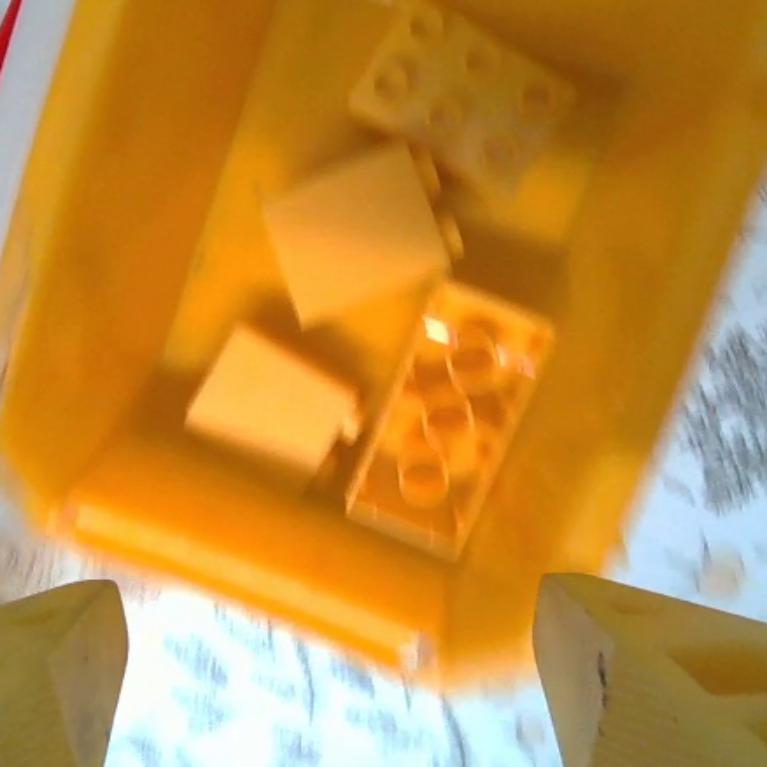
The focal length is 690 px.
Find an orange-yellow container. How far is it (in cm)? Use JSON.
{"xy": [218, 49], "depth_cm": 16.3}
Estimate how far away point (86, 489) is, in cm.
17.0
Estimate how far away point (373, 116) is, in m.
0.167
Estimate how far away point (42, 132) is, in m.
0.124
